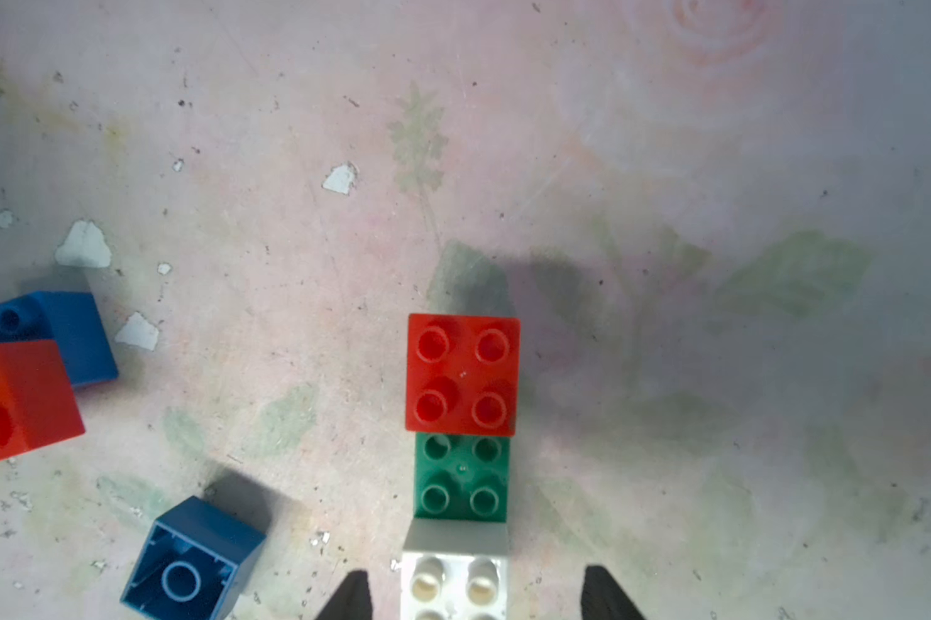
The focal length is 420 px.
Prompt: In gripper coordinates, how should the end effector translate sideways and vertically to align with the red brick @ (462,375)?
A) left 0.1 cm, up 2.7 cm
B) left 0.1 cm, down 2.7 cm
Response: A

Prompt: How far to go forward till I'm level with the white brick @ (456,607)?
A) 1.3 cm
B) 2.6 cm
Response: A

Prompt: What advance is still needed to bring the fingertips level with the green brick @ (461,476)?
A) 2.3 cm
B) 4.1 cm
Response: B

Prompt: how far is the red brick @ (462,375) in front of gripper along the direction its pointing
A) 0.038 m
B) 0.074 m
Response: A

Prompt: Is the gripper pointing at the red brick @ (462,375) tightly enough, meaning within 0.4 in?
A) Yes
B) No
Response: B

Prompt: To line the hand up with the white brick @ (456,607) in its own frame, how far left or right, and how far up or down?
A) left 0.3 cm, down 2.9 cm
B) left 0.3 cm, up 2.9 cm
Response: A

